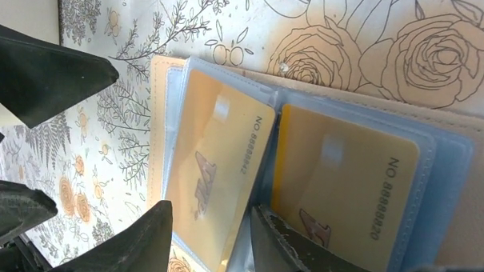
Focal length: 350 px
<question>Which image half, left or right, should the arm drop a lid in so it is on the other side from the gold credit card at (345, 163)?</question>
<answer>Left.</answer>
<question>Suppose the picture is rotated 180 degrees. Which side of the gripper would the gold credit card at (345, 163) then be on, left or right?</question>
<answer>Left.</answer>
